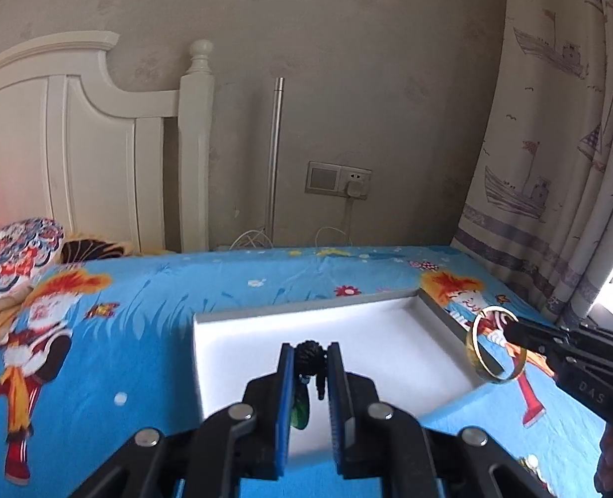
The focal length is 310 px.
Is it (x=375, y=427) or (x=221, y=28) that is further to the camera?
(x=221, y=28)

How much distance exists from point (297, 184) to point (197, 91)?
36.7 cm

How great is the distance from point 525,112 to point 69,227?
1250 mm

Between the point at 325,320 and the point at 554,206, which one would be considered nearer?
the point at 325,320

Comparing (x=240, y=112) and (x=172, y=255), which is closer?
(x=172, y=255)

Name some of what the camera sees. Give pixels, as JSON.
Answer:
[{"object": "green pendant", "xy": [300, 411]}]

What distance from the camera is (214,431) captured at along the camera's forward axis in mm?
59

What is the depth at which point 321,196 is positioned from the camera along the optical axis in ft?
2.793

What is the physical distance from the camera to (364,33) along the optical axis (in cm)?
67.0

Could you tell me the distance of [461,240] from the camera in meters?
0.675

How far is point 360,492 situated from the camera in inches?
6.80

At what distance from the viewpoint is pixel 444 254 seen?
0.614 metres

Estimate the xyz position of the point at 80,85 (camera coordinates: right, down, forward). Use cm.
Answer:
(-61.6, -47.1, 58.1)

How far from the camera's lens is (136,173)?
0.715 metres

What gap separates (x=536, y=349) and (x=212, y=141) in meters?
0.806

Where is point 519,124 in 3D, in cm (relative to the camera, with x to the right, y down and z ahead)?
(46.2, -28.8, 51.3)

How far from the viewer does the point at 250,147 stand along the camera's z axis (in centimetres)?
77.6

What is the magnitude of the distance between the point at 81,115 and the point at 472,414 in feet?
3.380
